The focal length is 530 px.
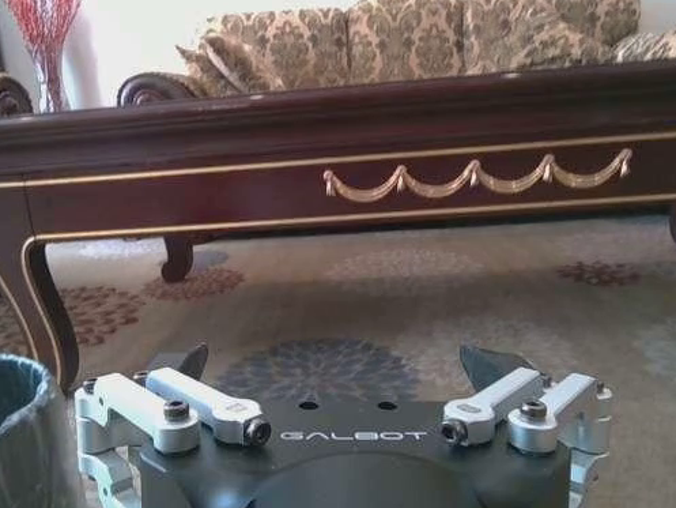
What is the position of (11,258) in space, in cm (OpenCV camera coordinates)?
(-56.0, 0.7, 88.2)

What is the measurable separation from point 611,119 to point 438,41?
1.82 m

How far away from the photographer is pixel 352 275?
1.57m

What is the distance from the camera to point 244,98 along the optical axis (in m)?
0.77

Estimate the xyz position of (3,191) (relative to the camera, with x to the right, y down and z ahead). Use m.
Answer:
(-0.553, -0.103, 0.844)

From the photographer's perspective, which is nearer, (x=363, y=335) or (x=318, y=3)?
(x=363, y=335)

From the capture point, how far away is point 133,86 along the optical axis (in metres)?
1.92

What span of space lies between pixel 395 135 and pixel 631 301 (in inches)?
31.05

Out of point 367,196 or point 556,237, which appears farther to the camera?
point 556,237

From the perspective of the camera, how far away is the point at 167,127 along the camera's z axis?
79.3cm

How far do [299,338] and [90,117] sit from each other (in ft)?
2.06

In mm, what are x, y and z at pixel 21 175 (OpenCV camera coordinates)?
(-518, -129, 836)

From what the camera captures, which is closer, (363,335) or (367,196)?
(367,196)

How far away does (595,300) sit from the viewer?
1.27 meters

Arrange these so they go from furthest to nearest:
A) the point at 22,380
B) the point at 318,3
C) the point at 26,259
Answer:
the point at 318,3 → the point at 26,259 → the point at 22,380

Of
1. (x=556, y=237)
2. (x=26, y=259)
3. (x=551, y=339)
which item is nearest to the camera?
(x=26, y=259)

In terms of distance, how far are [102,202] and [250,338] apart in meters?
0.48

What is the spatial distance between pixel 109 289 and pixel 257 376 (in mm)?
803

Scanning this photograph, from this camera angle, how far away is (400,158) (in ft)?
2.66

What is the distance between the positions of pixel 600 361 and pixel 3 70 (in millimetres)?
3117

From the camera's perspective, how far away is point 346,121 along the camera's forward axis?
0.79 metres

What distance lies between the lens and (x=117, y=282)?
165.2cm

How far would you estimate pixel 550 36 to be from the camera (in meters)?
2.24
